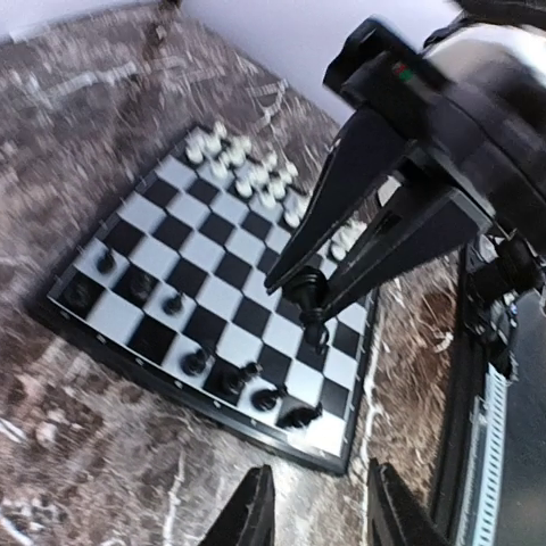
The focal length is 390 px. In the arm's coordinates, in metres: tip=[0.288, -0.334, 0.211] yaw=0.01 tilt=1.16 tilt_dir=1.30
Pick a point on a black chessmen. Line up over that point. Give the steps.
Black chessmen: at (234, 380)
Where the gripper would land: (168, 504)
Error right in the image: about 0.032 m
Error up in the image: about 0.096 m
Image right, in the arm's axes = (cos(yaw), sin(yaw)) = (cos(0.01), sin(0.01)) = (1.000, 0.010)
Image up, in the arm's axes = (-sin(yaw), cos(yaw)) = (-0.010, 1.000)
Move = error right * image right + error up * image up = 0.032 * (1.000, 0.010) + 0.096 * (-0.010, 1.000) = (0.031, 0.096) m
New position = tip + move = (0.288, -0.334) + (0.031, 0.096) = (0.319, -0.238) m
Length of the move = sqrt(0.031^2 + 0.096^2) = 0.101 m
Lined up already (within 0.02 m)? 0.101 >= 0.02, so no
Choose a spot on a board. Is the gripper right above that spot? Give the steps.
Board: at (206, 243)
Where the gripper would land: (168, 504)
Error right in the image: about -0.008 m (measured parallel to the ground, though from here the point appears right of the landing spot)
Error up in the image: about 0.213 m
Image right, in the arm's axes = (cos(yaw), sin(yaw)) = (cos(0.01), sin(0.01)) = (1.000, 0.010)
Image up, in the arm's axes = (-sin(yaw), cos(yaw)) = (-0.010, 1.000)
Move = error right * image right + error up * image up = -0.008 * (1.000, 0.010) + 0.213 * (-0.010, 1.000) = (-0.010, 0.213) m
New position = tip + move = (0.288, -0.334) + (-0.010, 0.213) = (0.278, -0.121) m
Length of the move = sqrt((-0.010)^2 + 0.213^2) = 0.213 m
Lined up (within 0.02 m)? 0.213 >= 0.02, so no
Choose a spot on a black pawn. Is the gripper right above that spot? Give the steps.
Black pawn: at (265, 398)
Where the gripper would land: (168, 504)
Error right in the image: about 0.060 m
Error up in the image: about 0.088 m
Image right, in the arm's axes = (cos(yaw), sin(yaw)) = (cos(0.01), sin(0.01)) = (1.000, 0.010)
Image up, in the arm's axes = (-sin(yaw), cos(yaw)) = (-0.010, 1.000)
Move = error right * image right + error up * image up = 0.060 * (1.000, 0.010) + 0.088 * (-0.010, 1.000) = (0.059, 0.089) m
New position = tip + move = (0.288, -0.334) + (0.059, 0.089) = (0.347, -0.245) m
Length of the move = sqrt(0.059^2 + 0.089^2) = 0.107 m
Lined up (within 0.02 m)? 0.107 >= 0.02, so no
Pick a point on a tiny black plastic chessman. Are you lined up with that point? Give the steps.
Tiny black plastic chessman: at (193, 363)
Where the gripper would land: (168, 504)
Error right in the image: about 0.001 m
Error up in the image: about 0.102 m
Image right, in the arm's axes = (cos(yaw), sin(yaw)) = (cos(0.01), sin(0.01)) = (1.000, 0.010)
Image up, in the arm's axes = (-sin(yaw), cos(yaw)) = (-0.010, 1.000)
Move = error right * image right + error up * image up = 0.001 * (1.000, 0.010) + 0.102 * (-0.010, 1.000) = (0.000, 0.102) m
New position = tip + move = (0.288, -0.334) + (0.000, 0.102) = (0.288, -0.232) m
Length of the move = sqrt(0.000^2 + 0.102^2) = 0.102 m
Lined up (within 0.02 m)? 0.102 >= 0.02, so no
